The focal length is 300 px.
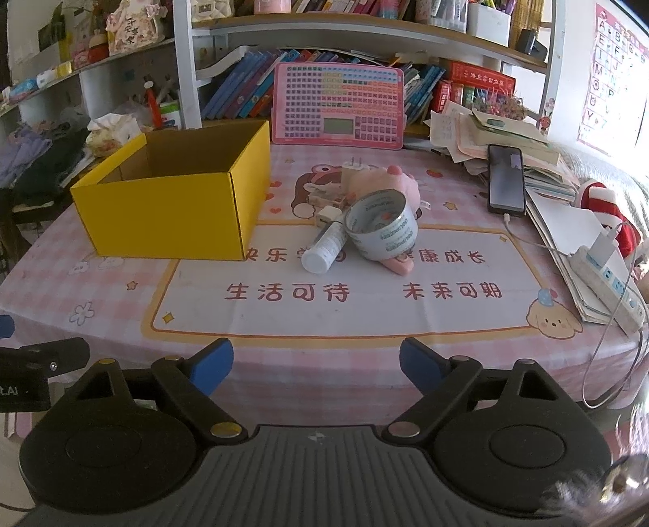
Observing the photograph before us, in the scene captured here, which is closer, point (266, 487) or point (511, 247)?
point (266, 487)

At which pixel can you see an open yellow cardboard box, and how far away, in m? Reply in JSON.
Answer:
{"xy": [170, 211], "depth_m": 0.316}

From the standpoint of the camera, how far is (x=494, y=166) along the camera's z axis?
1.599 ft

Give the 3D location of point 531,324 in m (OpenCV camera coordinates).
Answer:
(0.262, 0.067, 0.293)

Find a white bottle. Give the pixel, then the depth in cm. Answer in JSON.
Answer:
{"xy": [324, 249], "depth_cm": 33.7}

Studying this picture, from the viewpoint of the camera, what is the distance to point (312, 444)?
5.1 cm

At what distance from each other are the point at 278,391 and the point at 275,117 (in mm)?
621

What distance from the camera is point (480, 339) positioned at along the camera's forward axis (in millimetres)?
282

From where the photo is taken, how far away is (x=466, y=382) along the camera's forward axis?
0.071 metres

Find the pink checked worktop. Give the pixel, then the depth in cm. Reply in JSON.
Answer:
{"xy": [121, 292], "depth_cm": 32.1}

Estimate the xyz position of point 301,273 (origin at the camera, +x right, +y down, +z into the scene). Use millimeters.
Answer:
(-16, 4, 354)

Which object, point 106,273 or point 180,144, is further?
point 180,144

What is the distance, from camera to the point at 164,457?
0.044 m

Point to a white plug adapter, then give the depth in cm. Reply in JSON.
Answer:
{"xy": [352, 168], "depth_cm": 46.1}

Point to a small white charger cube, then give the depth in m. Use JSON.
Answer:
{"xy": [326, 215], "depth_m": 0.399}

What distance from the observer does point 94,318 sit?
0.287 m

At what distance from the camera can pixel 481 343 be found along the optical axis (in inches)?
10.94

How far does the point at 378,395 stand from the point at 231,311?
6.73 inches

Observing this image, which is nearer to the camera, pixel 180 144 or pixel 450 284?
pixel 450 284

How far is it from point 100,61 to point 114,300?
0.810m

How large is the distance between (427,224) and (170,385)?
1.422 ft

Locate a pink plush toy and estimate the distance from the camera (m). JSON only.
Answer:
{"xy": [389, 182], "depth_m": 0.391}

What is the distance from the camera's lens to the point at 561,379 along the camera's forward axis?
258mm
